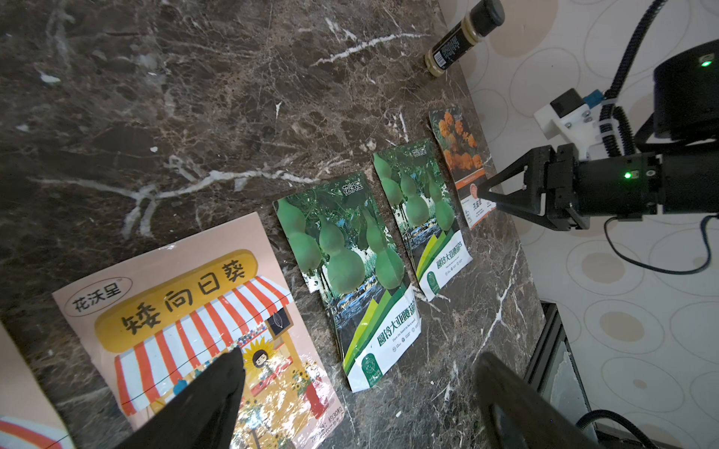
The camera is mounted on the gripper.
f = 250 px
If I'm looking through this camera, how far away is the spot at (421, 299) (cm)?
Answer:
~29.4 centimetres.
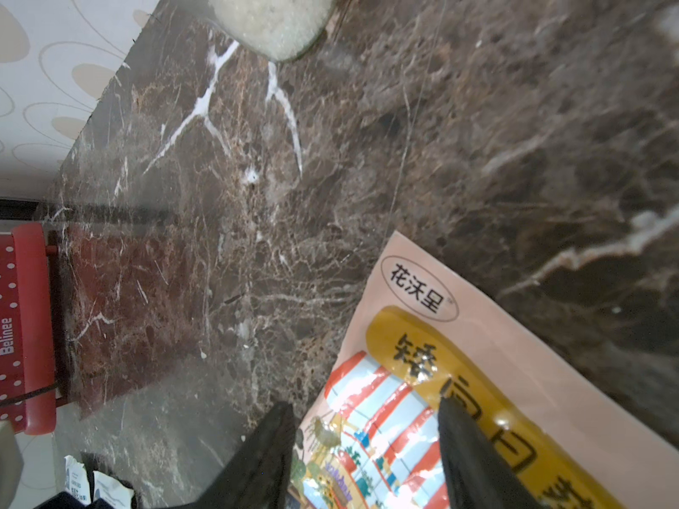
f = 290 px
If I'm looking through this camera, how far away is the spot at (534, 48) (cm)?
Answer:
~7.5 centimetres.
